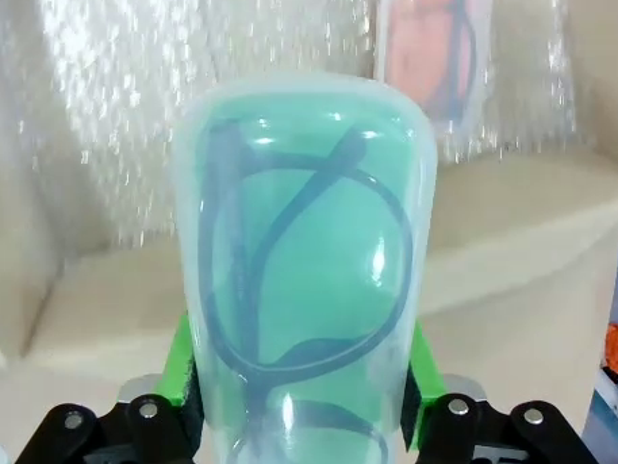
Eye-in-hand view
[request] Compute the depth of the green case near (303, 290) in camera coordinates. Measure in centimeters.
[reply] 11.2 cm.
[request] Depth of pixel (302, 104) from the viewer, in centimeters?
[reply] 10.1 cm.
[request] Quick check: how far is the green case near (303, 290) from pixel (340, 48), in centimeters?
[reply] 18.3 cm.
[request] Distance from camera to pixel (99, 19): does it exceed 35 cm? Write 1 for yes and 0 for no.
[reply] 0
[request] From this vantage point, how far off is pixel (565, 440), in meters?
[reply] 0.088 m.
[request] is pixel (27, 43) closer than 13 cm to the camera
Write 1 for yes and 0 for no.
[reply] 0
